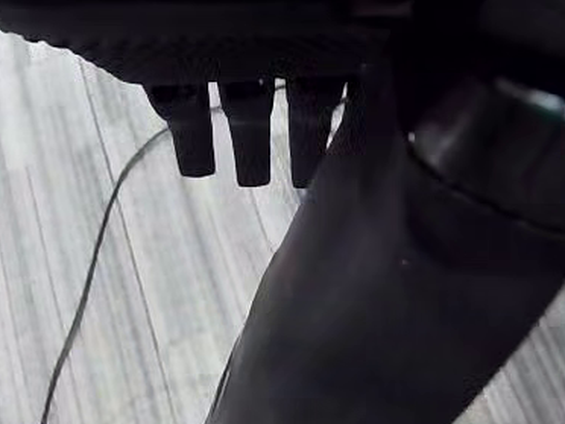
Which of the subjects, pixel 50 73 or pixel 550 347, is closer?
pixel 550 347

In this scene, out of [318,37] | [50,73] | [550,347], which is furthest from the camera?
[50,73]

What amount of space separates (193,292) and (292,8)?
652 mm

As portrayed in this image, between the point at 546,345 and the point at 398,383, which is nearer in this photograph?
the point at 398,383

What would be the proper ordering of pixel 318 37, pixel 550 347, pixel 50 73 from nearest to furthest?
pixel 318 37 → pixel 550 347 → pixel 50 73

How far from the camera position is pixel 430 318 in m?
0.063

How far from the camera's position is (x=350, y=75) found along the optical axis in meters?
0.078

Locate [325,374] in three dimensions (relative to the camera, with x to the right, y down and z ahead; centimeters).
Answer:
(0.7, 2.7, 7.8)

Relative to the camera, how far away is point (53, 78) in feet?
2.516

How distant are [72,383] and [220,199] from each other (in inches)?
13.14

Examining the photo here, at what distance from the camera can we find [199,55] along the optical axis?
0.209 feet

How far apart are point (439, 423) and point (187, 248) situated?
63.1 cm

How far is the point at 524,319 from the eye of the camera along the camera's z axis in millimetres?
61

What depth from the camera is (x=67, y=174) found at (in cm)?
73.1

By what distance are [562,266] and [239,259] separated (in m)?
0.631

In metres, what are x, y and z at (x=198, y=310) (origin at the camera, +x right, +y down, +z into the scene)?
(-0.120, 0.142, 0.668)

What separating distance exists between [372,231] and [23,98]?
853 mm

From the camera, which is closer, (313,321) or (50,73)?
(313,321)

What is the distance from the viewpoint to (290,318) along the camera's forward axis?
0.078 meters

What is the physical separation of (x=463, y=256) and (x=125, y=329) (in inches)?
27.09

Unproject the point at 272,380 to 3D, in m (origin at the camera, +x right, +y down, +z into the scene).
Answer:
(-0.002, 0.031, 0.086)

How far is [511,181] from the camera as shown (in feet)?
0.161

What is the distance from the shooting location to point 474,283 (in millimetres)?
58
